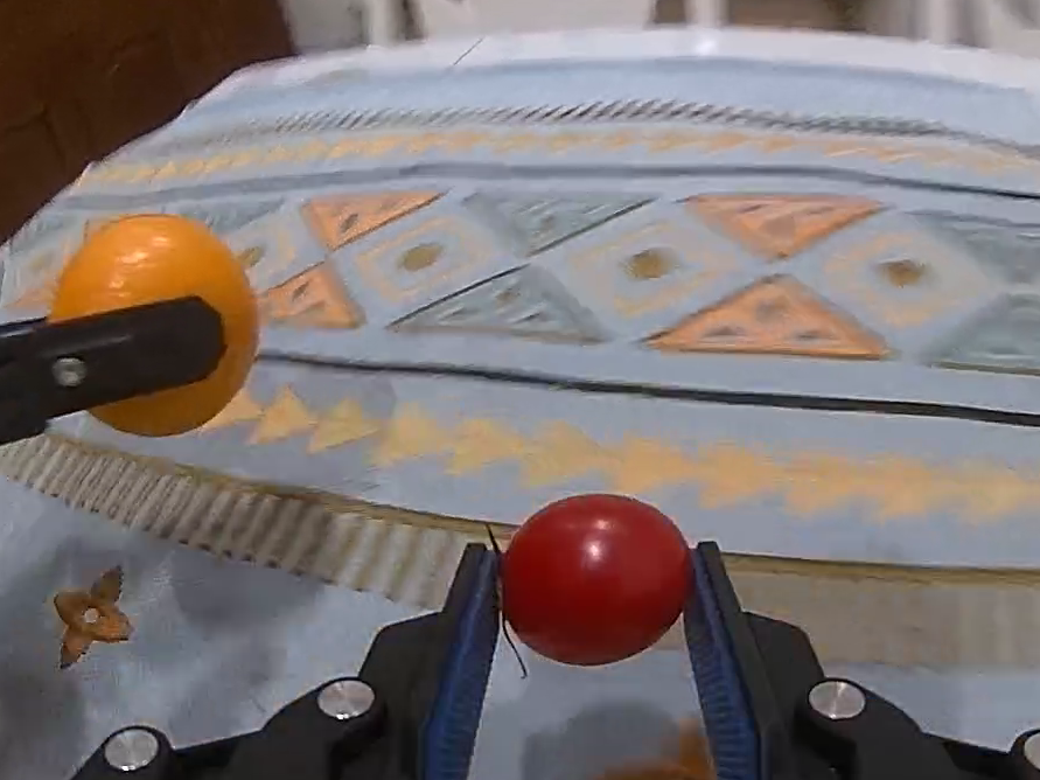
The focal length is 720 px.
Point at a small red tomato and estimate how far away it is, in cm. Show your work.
Position in the image: (595, 572)
Endpoints: (501, 579), (689, 579)
Span in pixels = 689 - 501 = 188 px
Physical span ≈ 3.0 cm
Distance from the camera = focal length · physical span / span in pixels = 720 · 3.0 / 188 = 11.5 cm
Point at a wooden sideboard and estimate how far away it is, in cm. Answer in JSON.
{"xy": [148, 50], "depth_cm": 122.6}
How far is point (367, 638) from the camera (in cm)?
18.7
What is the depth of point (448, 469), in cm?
22.6
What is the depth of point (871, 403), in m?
0.220
